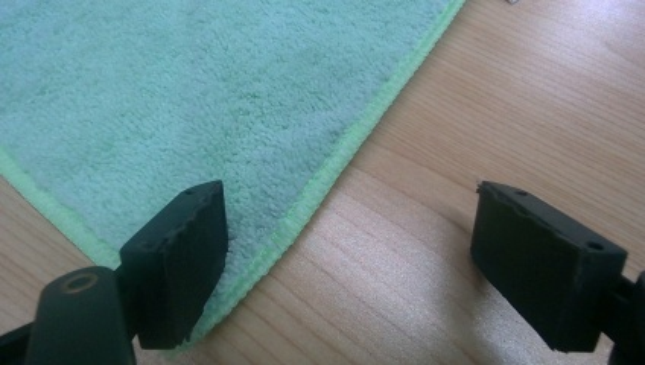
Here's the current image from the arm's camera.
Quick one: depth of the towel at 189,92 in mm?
132 millimetres
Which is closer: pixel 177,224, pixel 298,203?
Pixel 177,224
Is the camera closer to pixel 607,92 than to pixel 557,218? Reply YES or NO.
NO
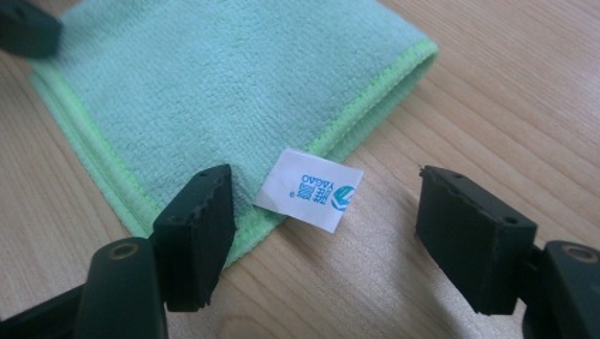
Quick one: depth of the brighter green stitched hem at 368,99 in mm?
108 millimetres
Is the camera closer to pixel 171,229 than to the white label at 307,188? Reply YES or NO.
YES
